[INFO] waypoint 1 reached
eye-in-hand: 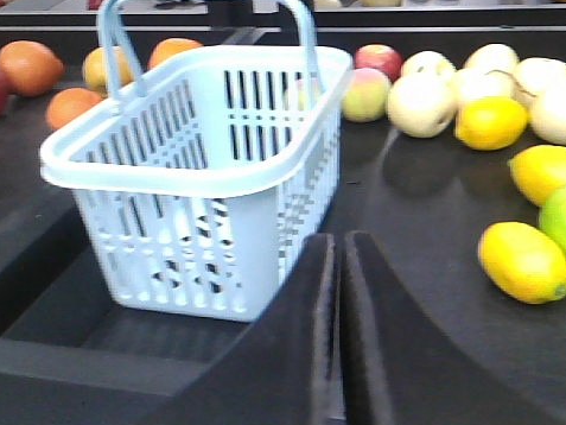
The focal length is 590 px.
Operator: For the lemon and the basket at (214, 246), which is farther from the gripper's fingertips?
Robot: the lemon
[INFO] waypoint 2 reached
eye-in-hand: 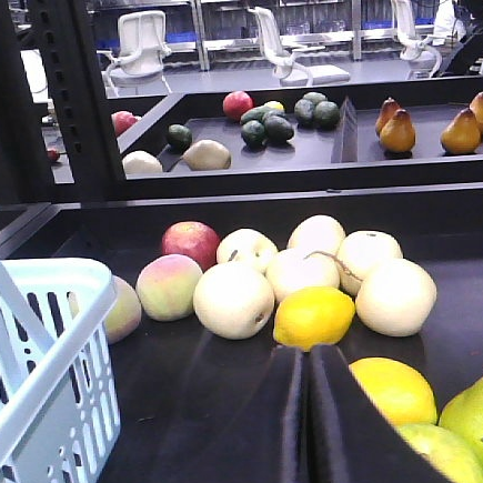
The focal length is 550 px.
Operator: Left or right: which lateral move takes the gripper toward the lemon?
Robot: right
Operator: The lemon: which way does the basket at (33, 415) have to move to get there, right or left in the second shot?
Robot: right
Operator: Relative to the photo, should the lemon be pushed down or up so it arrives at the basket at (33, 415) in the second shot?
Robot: down
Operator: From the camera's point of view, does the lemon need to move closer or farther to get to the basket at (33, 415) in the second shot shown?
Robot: closer
